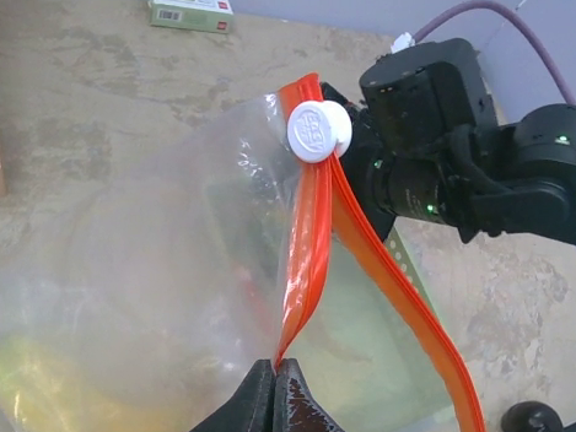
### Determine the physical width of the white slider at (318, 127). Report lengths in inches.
Best guess: 0.7 inches.

